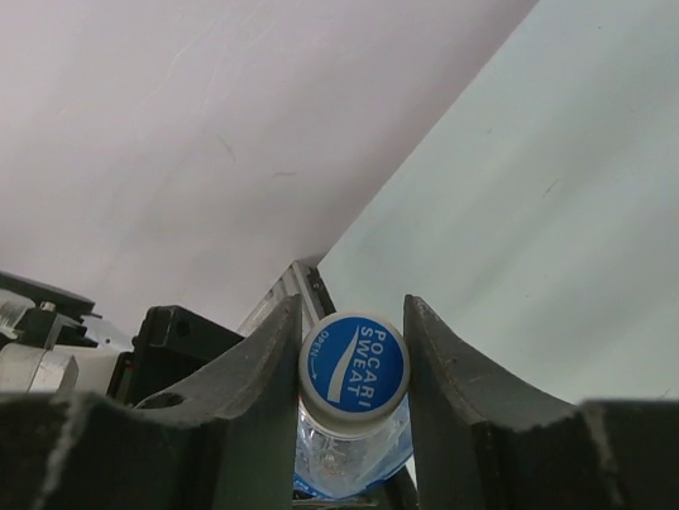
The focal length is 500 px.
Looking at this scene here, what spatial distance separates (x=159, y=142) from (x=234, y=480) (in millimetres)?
683

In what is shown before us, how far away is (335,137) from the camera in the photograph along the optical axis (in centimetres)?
75.4

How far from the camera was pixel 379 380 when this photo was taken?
0.122 metres

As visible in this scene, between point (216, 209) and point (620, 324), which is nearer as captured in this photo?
point (620, 324)

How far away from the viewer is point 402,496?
0.513 m

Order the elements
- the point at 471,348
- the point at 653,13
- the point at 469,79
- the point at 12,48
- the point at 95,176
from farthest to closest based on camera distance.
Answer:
1. the point at 469,79
2. the point at 95,176
3. the point at 12,48
4. the point at 653,13
5. the point at 471,348

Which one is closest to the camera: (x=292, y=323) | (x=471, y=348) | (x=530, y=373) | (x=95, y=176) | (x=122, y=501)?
(x=122, y=501)

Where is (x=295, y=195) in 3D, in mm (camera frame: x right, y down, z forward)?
(-70, -95, 794)

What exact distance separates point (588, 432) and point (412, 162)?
717 millimetres

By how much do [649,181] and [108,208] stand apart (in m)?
0.676

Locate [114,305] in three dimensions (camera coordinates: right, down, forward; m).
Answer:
(-0.365, 0.082, 0.814)

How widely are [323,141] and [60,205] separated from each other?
38.1 centimetres

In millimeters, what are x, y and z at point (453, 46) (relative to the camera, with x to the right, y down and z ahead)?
(170, -311, 723)

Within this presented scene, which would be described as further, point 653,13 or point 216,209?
point 216,209

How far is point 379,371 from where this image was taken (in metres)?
0.123

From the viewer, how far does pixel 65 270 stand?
75.2 centimetres

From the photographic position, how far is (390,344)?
12.6cm

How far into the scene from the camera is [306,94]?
0.704 metres

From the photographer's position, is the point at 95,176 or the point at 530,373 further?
the point at 95,176

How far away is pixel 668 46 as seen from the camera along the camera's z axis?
0.484 meters

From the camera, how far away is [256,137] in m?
0.719

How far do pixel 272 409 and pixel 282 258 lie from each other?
769mm

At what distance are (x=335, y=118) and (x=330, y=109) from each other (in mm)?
17
